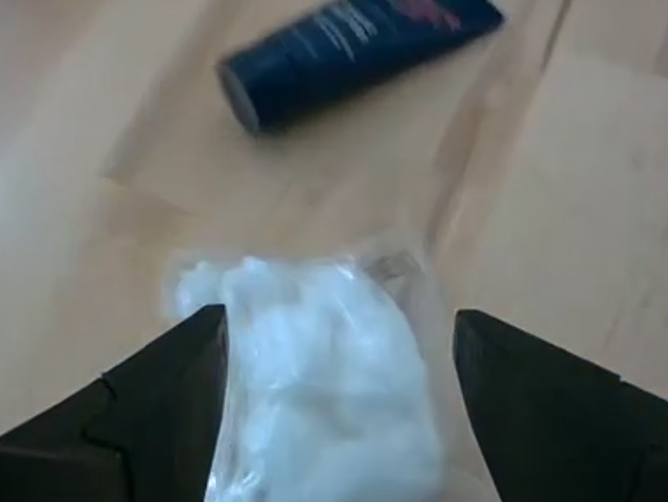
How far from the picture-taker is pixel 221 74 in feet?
0.609

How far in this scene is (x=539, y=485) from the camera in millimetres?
81

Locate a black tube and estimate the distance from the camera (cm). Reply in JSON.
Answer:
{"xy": [360, 35], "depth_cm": 18.9}

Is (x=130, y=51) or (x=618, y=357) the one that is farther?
(x=130, y=51)

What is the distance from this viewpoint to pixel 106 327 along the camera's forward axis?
0.606 ft

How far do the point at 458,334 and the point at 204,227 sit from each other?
0.112 m

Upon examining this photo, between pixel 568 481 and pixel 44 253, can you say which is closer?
pixel 568 481

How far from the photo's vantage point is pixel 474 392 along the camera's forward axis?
99 millimetres

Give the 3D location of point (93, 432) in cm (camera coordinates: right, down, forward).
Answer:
(-2.6, 2.0, 6.0)

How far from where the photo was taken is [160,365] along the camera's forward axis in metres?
0.078

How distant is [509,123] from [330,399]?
112mm

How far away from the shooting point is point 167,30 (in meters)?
0.221

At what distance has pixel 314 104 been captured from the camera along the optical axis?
0.192 meters

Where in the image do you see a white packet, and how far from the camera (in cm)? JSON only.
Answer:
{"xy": [312, 372], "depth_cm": 16.2}

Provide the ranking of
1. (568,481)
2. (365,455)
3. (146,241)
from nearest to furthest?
(568,481), (365,455), (146,241)

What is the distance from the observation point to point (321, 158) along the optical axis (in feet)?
0.653

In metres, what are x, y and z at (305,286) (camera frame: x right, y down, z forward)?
(-0.009, 0.011, 0.178)

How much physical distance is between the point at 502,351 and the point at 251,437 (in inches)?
3.42

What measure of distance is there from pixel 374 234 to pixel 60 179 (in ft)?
0.384
